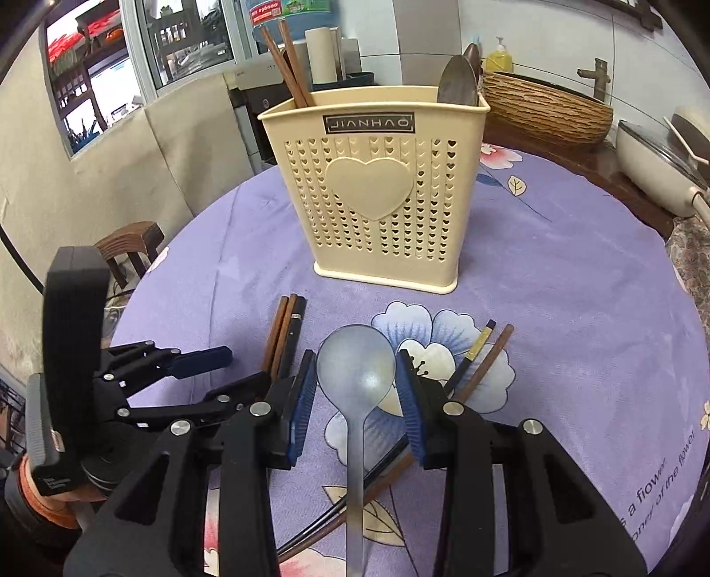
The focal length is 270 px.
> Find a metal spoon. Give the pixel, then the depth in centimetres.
<357, 369>, 12.1 centimeters
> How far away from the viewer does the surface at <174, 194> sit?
77.3 centimeters
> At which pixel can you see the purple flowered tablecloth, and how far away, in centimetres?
<577, 311>, 18.2 centimeters
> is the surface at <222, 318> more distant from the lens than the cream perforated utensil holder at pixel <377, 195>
yep
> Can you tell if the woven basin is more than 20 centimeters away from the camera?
yep
